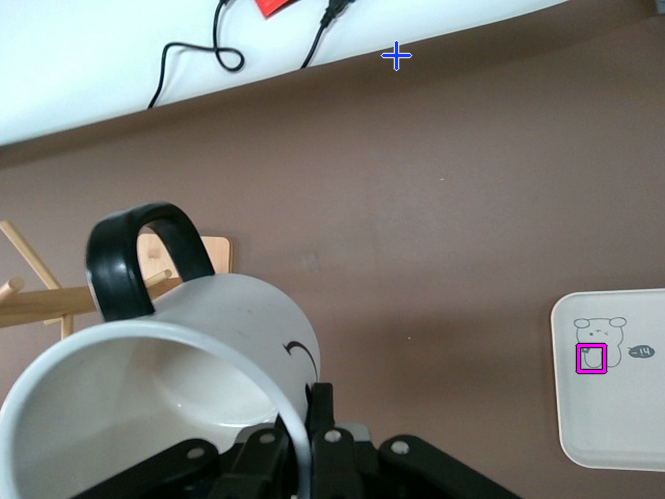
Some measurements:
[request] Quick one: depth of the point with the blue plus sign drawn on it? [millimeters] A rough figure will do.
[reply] 562 millimetres
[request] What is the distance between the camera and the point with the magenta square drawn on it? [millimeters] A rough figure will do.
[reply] 501 millimetres
